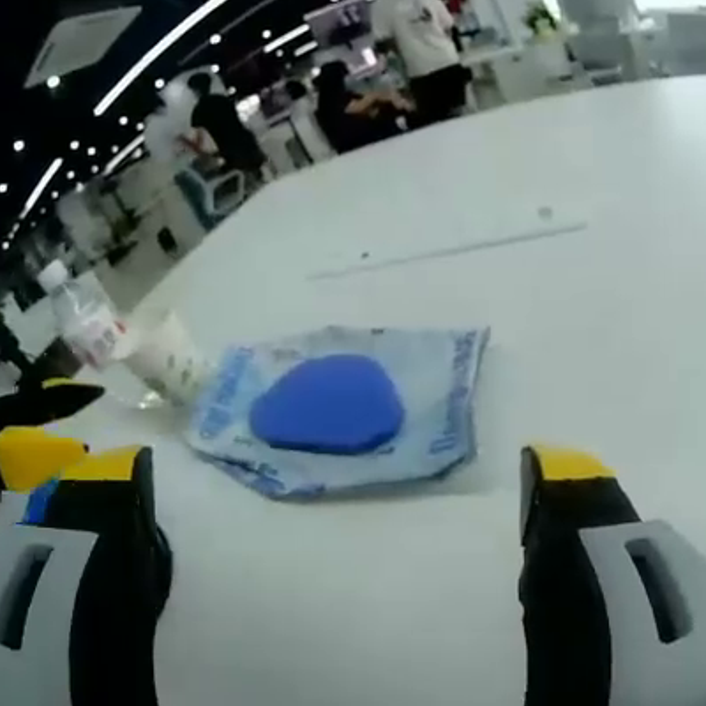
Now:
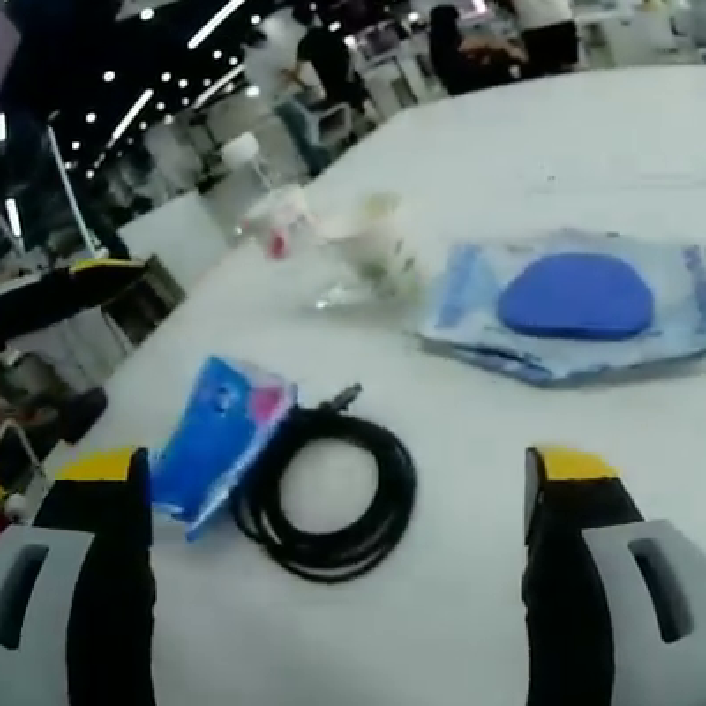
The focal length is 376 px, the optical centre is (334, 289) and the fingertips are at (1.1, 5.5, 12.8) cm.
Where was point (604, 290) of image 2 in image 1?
[349, 399]
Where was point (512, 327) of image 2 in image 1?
[261, 438]
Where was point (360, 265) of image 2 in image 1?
[145, 379]
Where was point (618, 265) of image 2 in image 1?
[372, 369]
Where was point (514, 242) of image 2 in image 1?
[278, 346]
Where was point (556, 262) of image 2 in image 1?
[314, 367]
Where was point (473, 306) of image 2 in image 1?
[236, 415]
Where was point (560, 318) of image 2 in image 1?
[301, 431]
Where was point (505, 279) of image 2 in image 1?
[265, 387]
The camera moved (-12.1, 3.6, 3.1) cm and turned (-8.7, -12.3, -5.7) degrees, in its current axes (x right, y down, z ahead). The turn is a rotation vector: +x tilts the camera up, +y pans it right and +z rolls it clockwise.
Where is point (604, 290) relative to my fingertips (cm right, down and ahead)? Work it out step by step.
In image 1: (349, 399)
Lens distortion: too large to triangulate
Depth ≈ 19.5 cm
Right of the camera ≈ 17.3 cm
Down from the camera ≈ 0.0 cm
From the fingertips = (right, down, depth) − fingertips = (17.3, 0.0, 19.5) − (1.1, 5.5, 12.8) = (16.2, -5.5, 6.7) cm
Between the fingers? no
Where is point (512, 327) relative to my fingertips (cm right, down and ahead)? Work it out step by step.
In image 1: (261, 438)
Lens distortion: too large to triangulate
Depth ≈ 22.3 cm
Right of the camera ≈ 11.6 cm
Down from the camera ≈ 2.4 cm
From the fingertips = (right, down, depth) − fingertips = (11.6, 2.4, 22.3) − (1.1, 5.5, 12.8) = (10.5, -3.1, 9.5) cm
Between the fingers? no
